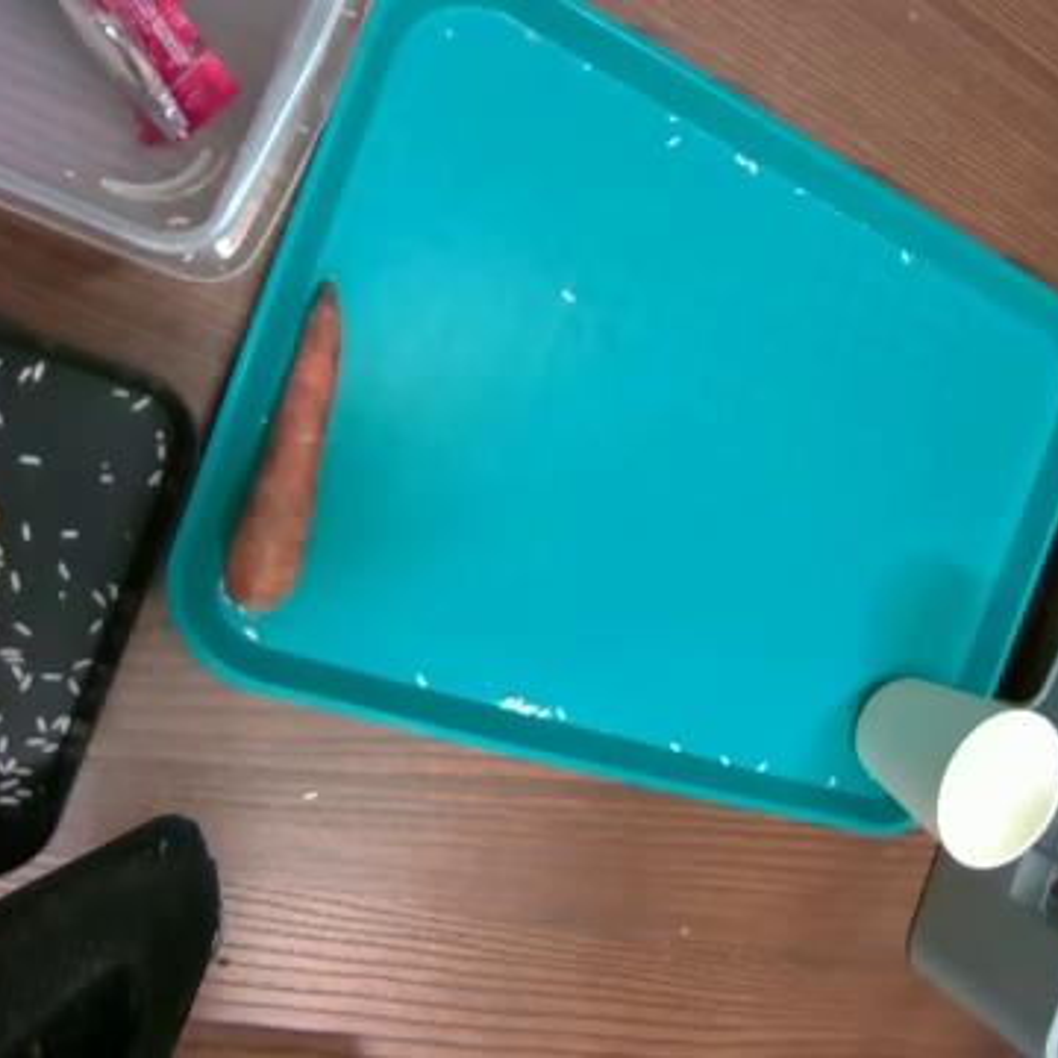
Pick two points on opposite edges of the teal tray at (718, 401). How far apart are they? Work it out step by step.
Real size ≈ 30.3 cm
Edge pixels: (530, 757), (770, 119)
Apparent size = √((770 - 530)² + (757 - 119)²) = 682 px
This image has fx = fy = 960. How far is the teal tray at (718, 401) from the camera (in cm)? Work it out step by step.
Distance = focal length × real size / apparent size = 960 × 30.3 / 682 = 42.7 cm
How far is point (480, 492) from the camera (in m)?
0.41
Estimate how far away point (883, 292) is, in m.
0.47
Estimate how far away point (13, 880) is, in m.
0.36
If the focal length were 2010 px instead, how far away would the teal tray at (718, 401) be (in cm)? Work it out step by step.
Distance = focal length × real size / apparent size = 2010 × 30.3 / 682 = 89.3 cm
